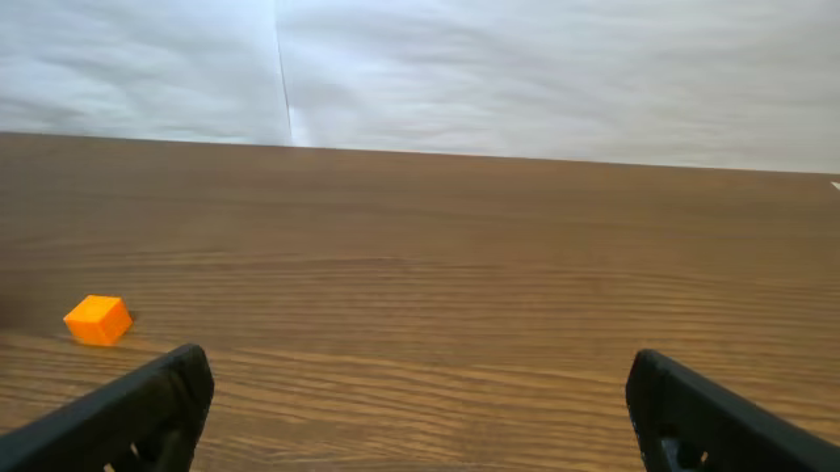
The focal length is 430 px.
How far forward must the end effector still travel before its fingertips come level with the orange cube at (97, 320)? Tell me briefly.
Still 168 millimetres.

Is the orange cube at (97, 320) right of the gripper or left of it? Tell me briefly.
For the orange cube at (97, 320), it's left.

